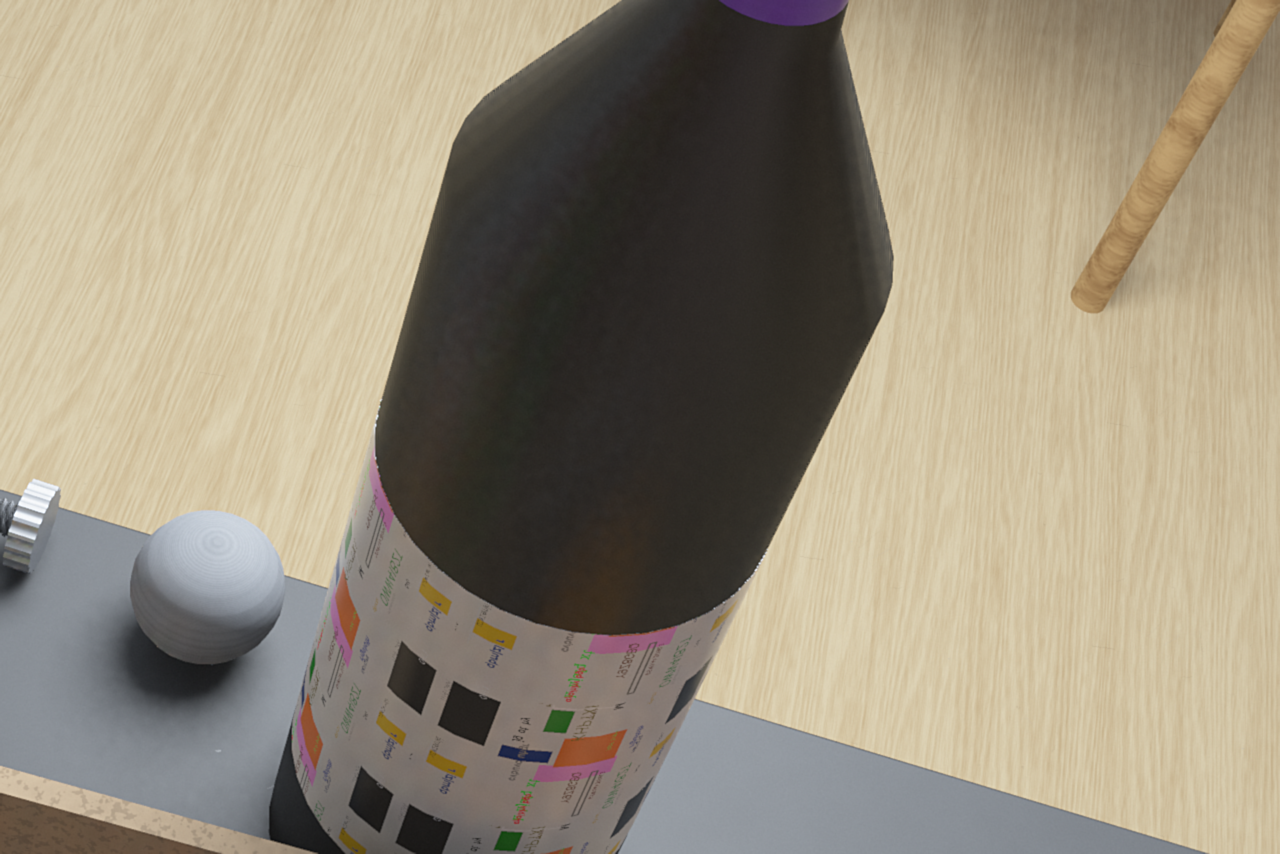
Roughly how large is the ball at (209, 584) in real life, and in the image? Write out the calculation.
True span ≈ 3.9 cm
Opposite edges: (153, 641), (262, 532)
Apparent span = sqrt((262 - 153)^2 + (641 - 532)^2) = 154 px
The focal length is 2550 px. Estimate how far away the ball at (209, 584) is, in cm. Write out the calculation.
Distance = focal length * true span / apparent span = 2550 * 3.9 / 154 = 64.6 cm
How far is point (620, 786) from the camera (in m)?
0.57
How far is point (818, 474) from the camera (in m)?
1.73
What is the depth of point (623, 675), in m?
0.53
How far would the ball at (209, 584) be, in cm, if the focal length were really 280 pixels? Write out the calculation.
Distance = focal length * true span / apparent span = 280 * 3.9 / 154 = 7.1 cm
